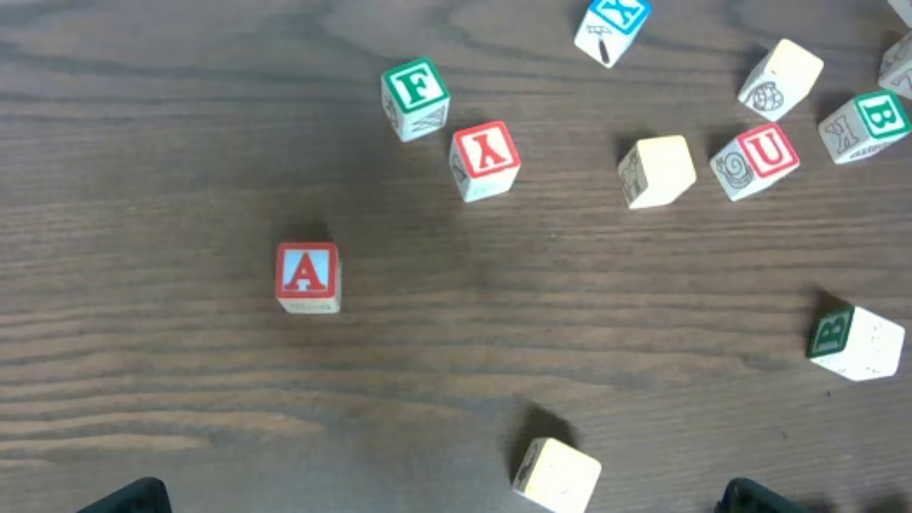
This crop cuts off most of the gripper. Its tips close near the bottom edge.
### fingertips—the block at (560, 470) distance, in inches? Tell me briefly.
The fingertips are 7.6 inches from the block at (560, 470).

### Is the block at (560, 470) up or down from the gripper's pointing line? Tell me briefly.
Move the gripper down.

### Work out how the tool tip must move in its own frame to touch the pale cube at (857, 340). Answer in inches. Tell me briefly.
You'd move 9.0 inches right, 2.9 inches down and 7.7 inches forward.

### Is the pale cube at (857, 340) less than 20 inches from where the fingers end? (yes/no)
Yes.

